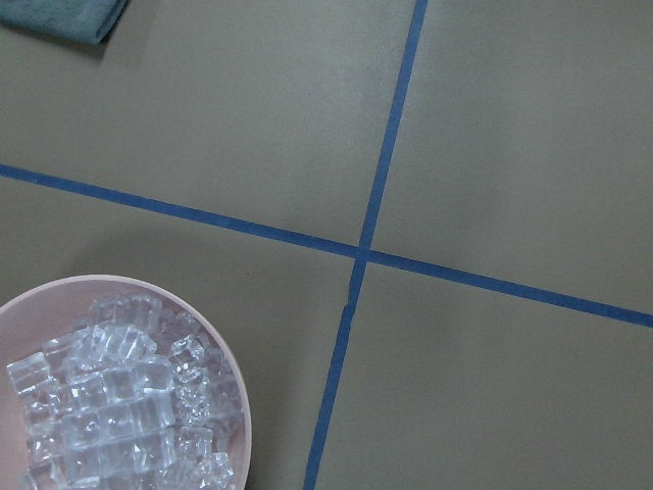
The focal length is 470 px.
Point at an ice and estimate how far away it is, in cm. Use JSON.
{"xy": [28, 372], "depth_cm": 34.0}
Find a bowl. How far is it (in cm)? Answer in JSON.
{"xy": [39, 315], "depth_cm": 32.7}
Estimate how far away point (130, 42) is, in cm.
42.2
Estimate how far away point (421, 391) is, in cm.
38.3
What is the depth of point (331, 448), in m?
0.379
